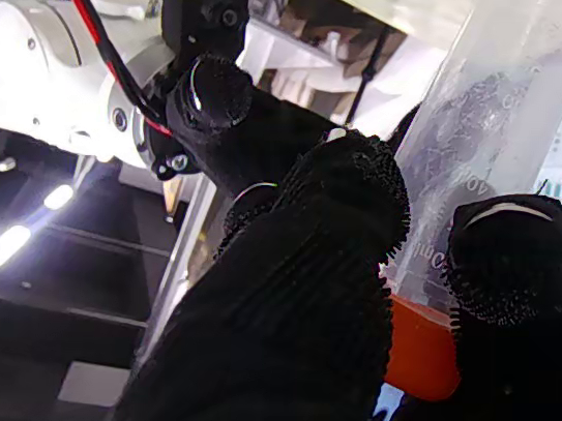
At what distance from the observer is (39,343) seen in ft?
15.36

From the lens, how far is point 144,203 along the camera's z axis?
476.0 centimetres

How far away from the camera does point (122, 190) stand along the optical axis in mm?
4805

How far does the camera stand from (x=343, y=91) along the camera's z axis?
5.069ft

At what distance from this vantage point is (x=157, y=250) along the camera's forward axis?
4.72 metres

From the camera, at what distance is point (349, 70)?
1520 mm

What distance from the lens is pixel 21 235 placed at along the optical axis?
15.279 feet

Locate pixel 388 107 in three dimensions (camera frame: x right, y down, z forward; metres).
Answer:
(0.254, -0.244, 1.322)

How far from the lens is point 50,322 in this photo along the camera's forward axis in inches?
185.11

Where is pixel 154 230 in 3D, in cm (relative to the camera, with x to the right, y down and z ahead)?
(-91.9, 15.9, 472.4)
